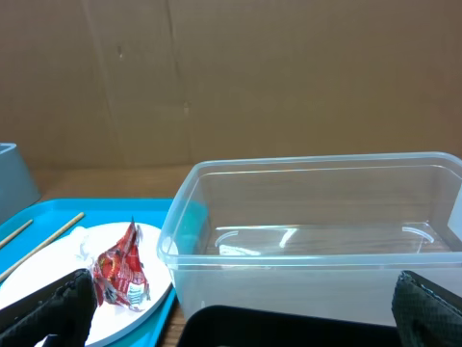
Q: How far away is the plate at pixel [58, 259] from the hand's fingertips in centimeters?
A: Approximately 36.7 cm
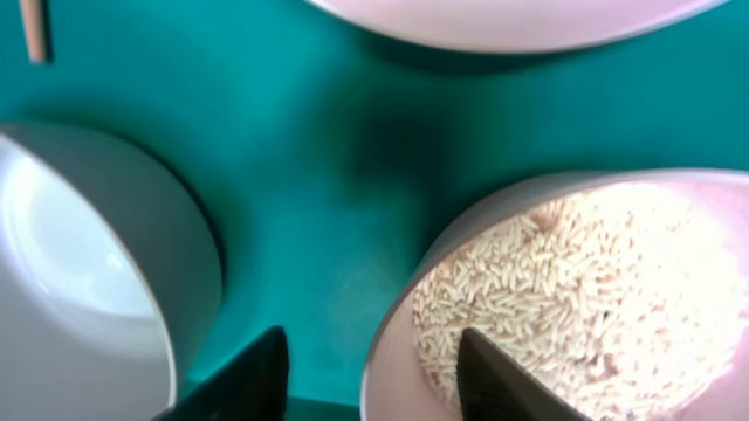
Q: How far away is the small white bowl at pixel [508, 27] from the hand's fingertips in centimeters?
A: Approximately 8.6 cm
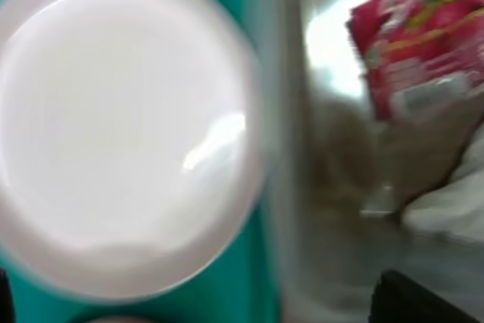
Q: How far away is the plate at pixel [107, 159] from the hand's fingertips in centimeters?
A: Approximately 18.3 cm
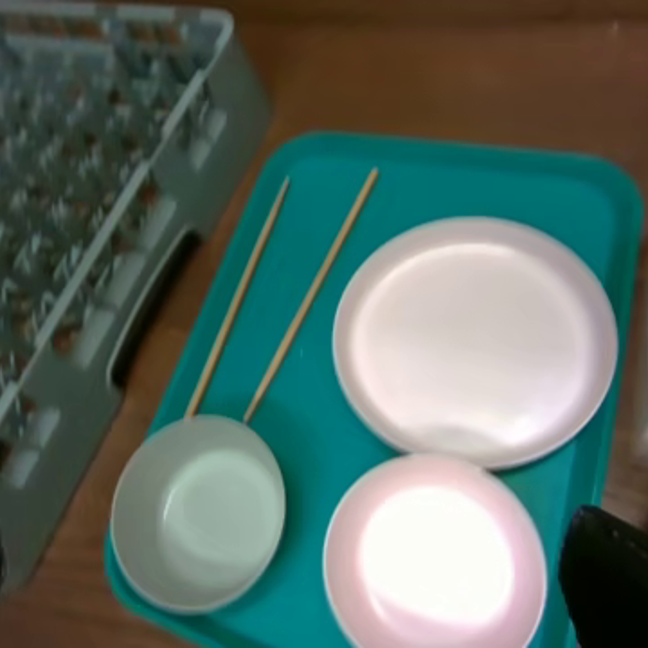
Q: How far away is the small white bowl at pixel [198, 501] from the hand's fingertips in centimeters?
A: Approximately 33.9 cm
